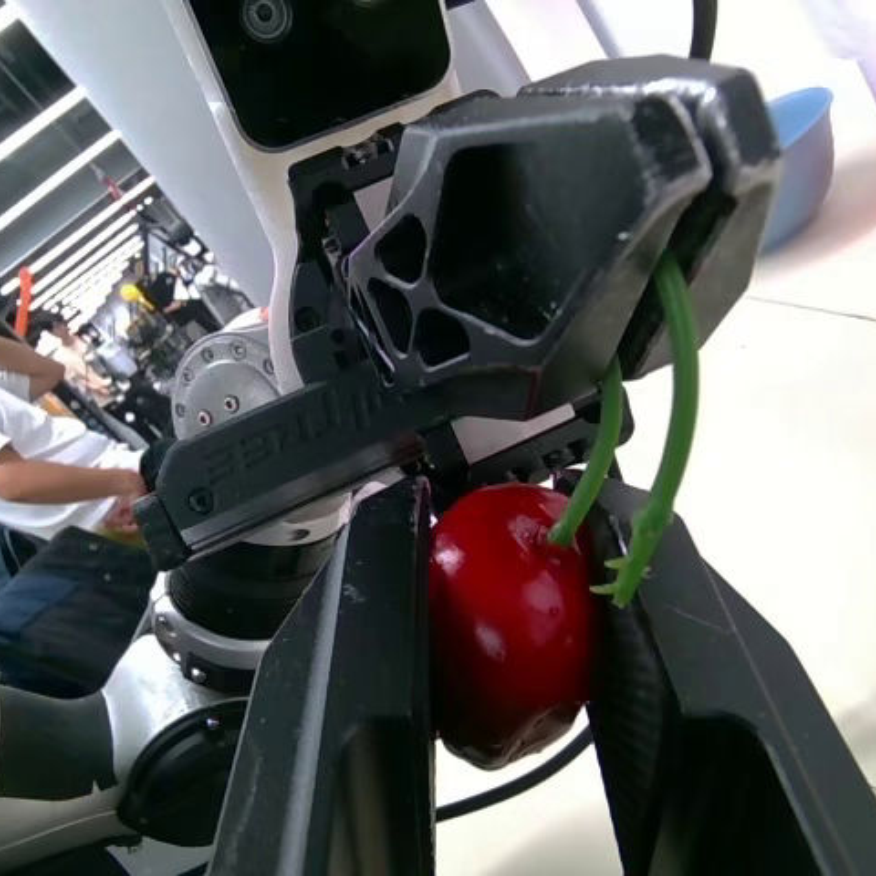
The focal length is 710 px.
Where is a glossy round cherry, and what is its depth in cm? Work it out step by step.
Pixel: (511, 597)
Opposite edges: (511, 484), (511, 761)
Size in the image = 761 - 484 = 277 px
Physical size ≈ 2.9 cm
Depth = focal length × physical size / size in the image = 710 × 2.9 / 277 = 7.4 cm
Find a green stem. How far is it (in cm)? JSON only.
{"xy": [601, 469], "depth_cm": 7.2}
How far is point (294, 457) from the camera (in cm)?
10.8
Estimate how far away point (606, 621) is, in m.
0.070
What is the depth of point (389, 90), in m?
0.128
